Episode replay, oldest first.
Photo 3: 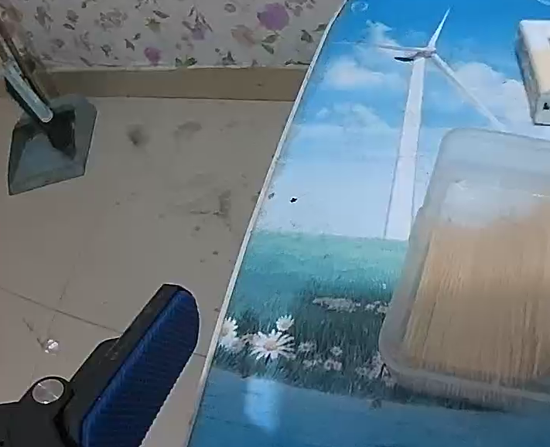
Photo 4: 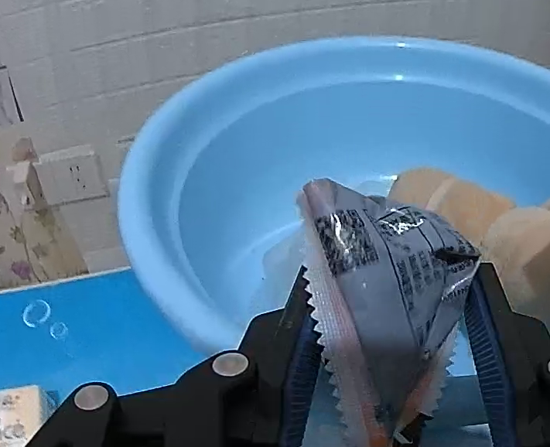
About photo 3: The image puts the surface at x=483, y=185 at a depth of 0.177 metres.
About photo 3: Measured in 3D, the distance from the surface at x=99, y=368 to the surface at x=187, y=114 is 1.082 metres.
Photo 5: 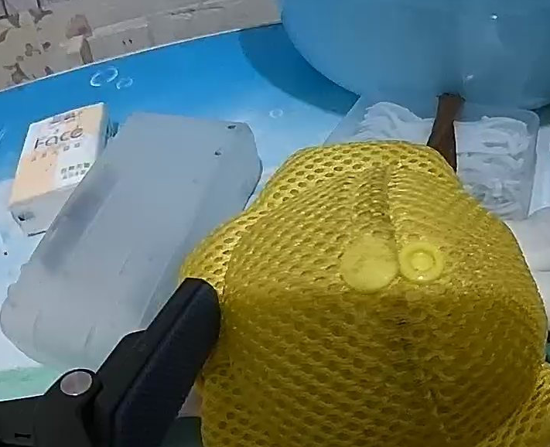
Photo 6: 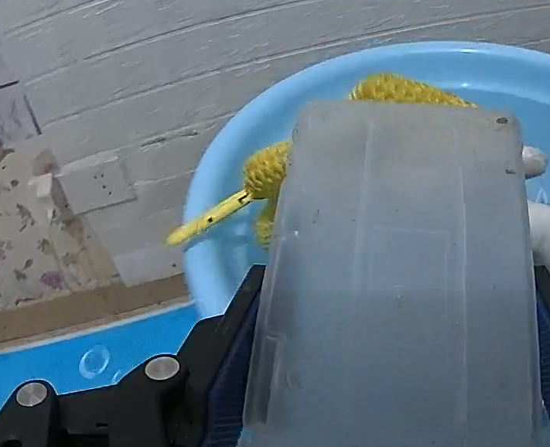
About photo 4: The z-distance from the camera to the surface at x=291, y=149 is 0.291 metres.
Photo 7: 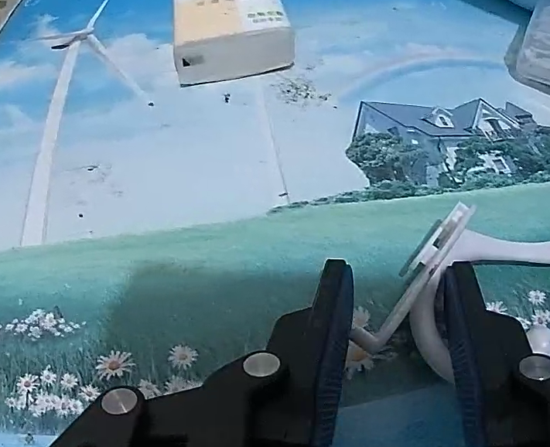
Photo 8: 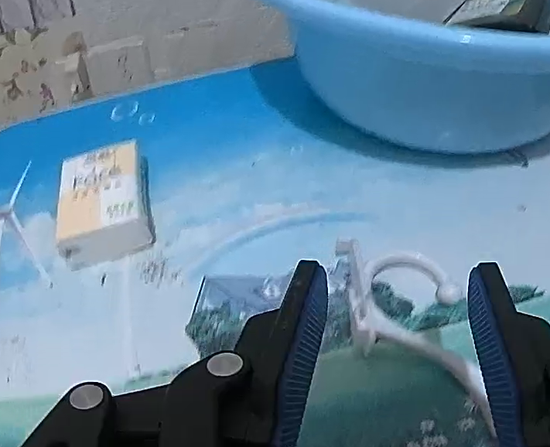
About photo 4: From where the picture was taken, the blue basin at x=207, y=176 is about 0.248 metres away.
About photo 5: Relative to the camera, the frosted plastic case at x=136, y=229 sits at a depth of 0.161 metres.
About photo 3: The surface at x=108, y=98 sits 1.239 metres from the camera.
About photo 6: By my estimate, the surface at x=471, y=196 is 0.107 metres from the camera.
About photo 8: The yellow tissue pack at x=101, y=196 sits 0.227 metres from the camera.
